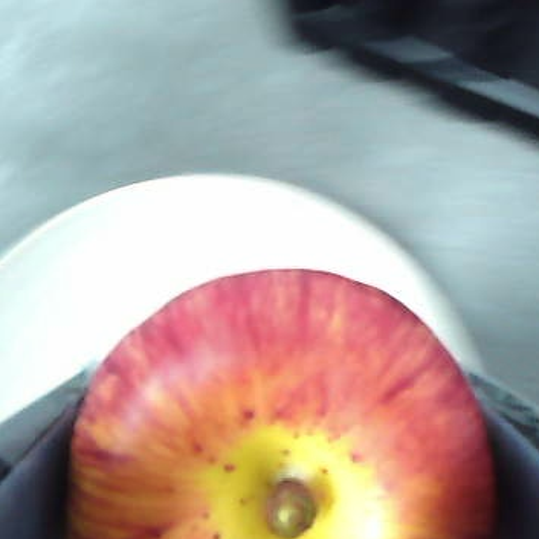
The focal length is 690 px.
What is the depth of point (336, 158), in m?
0.29
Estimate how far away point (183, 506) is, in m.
0.10
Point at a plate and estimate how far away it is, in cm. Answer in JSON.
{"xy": [58, 300], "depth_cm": 28.8}
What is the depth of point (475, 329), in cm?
25.5
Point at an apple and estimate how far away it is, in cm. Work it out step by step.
Location: (283, 417)
Edges: (72, 445), (487, 445)
Size in pixels = 487 − 72 = 415 px
Actual size ≈ 6.4 cm
Distance = focal length × actual size / size in pixels = 690 × 6.4 / 415 = 10.6 cm
